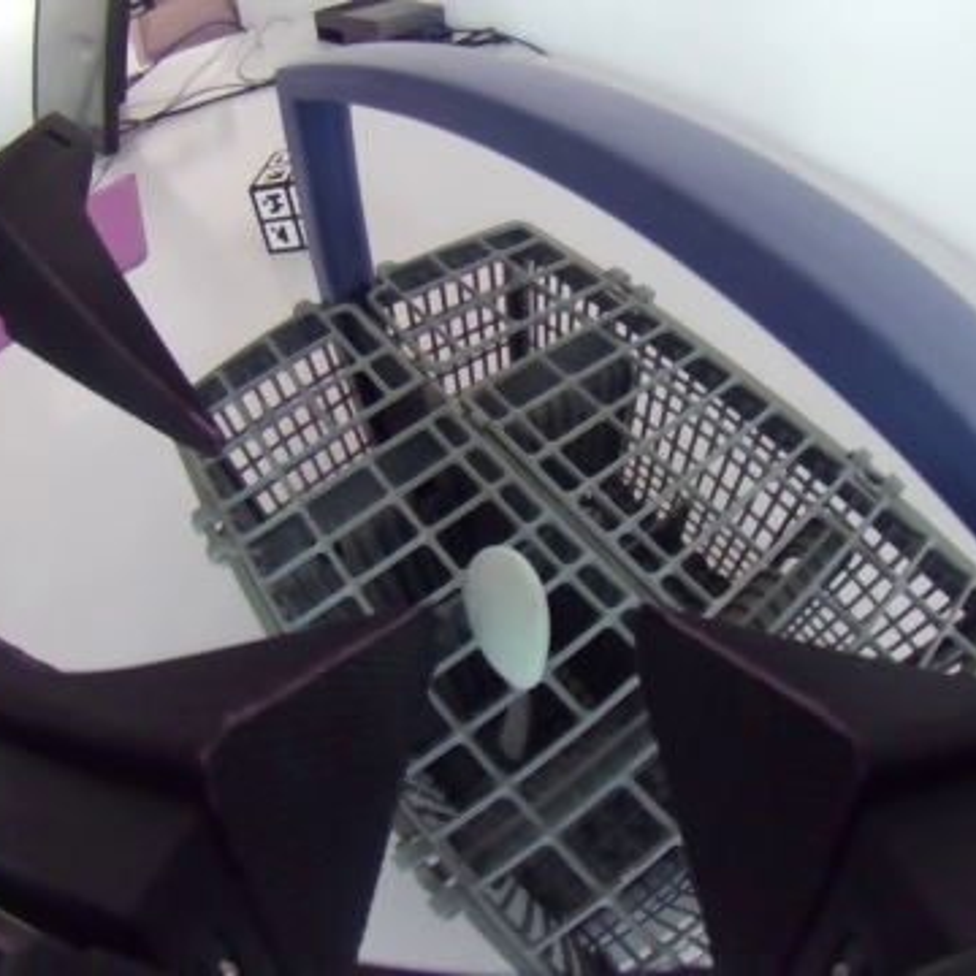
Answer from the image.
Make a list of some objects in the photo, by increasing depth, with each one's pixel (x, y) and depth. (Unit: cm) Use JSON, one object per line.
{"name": "white spoon", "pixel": [505, 605], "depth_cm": 10.6}
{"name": "black and white cube", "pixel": [272, 193], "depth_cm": 37.9}

